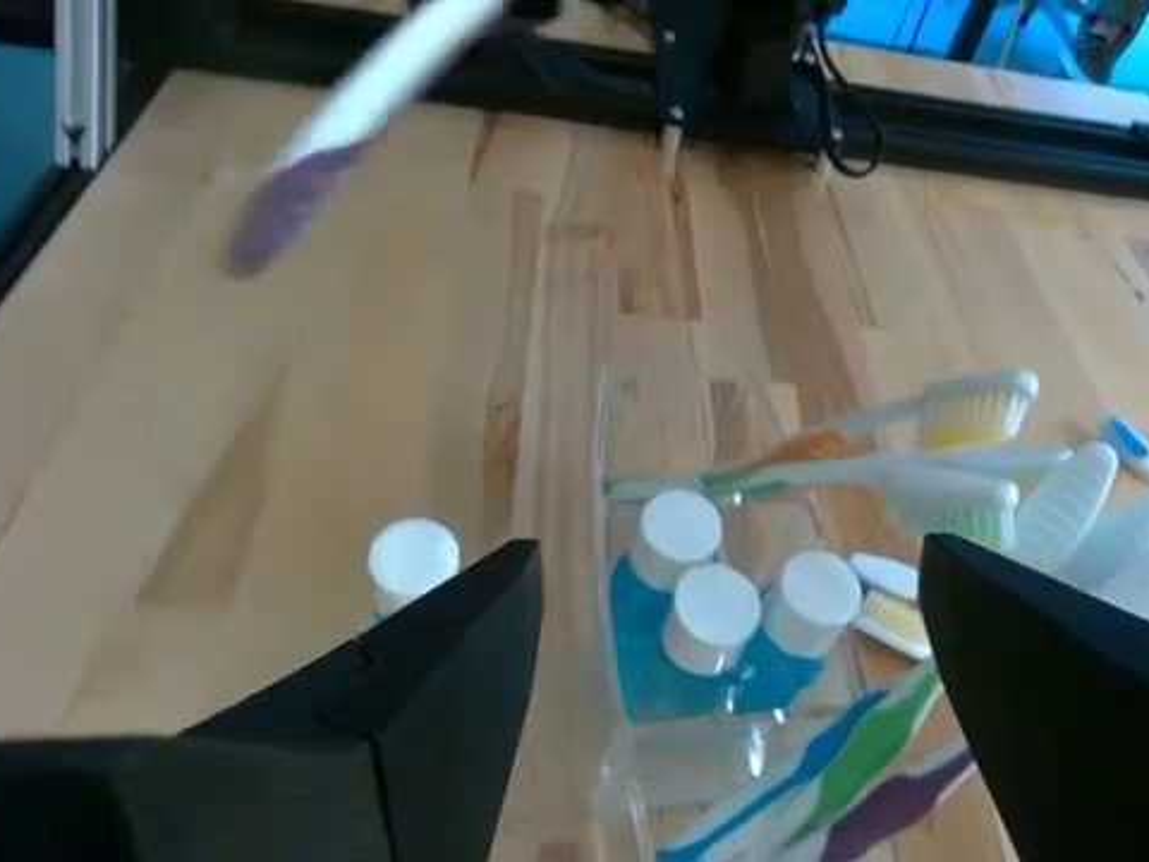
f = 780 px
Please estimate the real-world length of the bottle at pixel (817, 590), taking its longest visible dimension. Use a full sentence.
At full length, the bottle at pixel (817, 590) measures close to 2.0 inches.

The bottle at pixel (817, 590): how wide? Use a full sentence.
For the bottle at pixel (817, 590), the width is 0.8 inches.

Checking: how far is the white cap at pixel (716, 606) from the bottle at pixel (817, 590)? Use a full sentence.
The distance from the white cap at pixel (716, 606) to the bottle at pixel (817, 590) is 1.1 inches.

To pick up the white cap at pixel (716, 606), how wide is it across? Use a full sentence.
To grasp the white cap at pixel (716, 606), the gripper must open about 0.8 inches.

